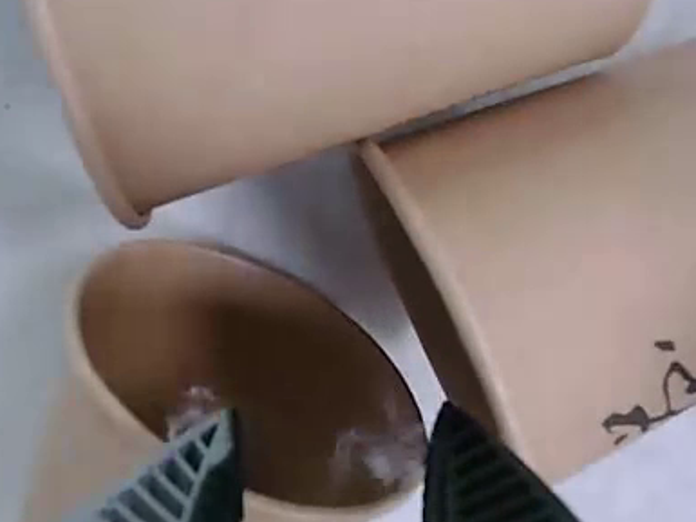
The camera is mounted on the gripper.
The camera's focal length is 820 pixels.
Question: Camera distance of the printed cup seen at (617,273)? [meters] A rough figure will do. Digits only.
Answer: 0.13

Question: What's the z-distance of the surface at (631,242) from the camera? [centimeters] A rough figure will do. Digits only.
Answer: 13

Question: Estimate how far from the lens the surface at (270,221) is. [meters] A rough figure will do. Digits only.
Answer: 0.18

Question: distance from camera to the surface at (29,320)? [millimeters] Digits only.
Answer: 182

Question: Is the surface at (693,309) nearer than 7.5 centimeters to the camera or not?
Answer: Nope

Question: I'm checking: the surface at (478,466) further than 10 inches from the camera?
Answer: Nope

